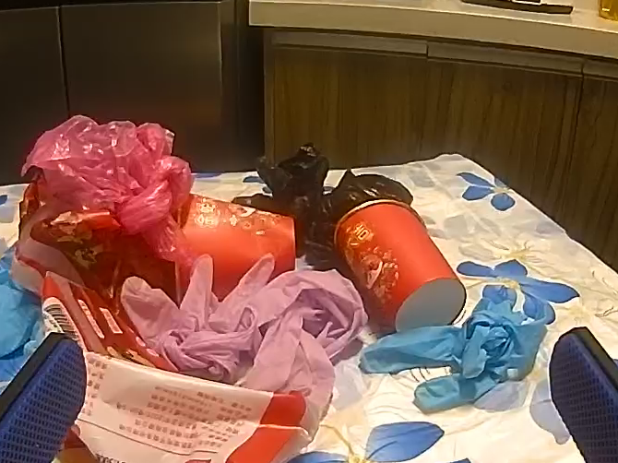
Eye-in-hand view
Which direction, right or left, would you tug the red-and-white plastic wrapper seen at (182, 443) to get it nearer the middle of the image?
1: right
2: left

1

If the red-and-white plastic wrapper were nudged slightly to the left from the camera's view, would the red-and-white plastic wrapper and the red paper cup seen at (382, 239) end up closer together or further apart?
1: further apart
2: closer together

1

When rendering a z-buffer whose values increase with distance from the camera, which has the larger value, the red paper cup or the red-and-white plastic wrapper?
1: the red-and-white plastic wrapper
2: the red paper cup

2

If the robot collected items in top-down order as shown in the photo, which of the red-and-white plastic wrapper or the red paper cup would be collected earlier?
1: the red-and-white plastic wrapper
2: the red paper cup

2

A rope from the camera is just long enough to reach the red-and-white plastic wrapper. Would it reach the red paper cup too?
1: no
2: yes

1

